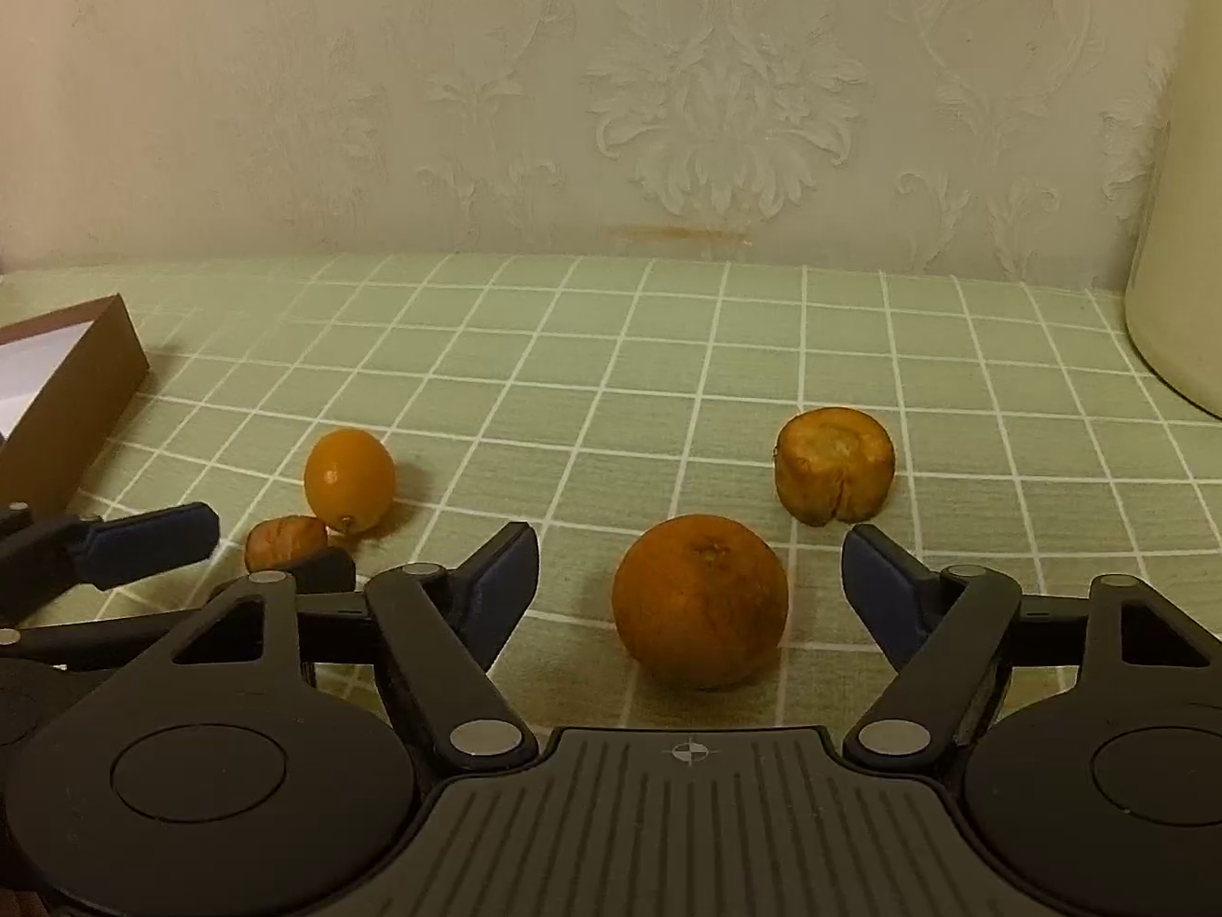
Sweeping the gripper from the image's right edge toward its left edge, which object does it meet first, the larger orange fruit seen at (699, 589) or the small orange fruit seen at (352, 472)?
A: the small orange fruit
B: the larger orange fruit

B: the larger orange fruit

Seen from the camera, in which direction would pushing the small orange fruit seen at (352, 472) sideways never bring it nearer to the larger orange fruit seen at (699, 589): right or left?
A: right
B: left

B: left

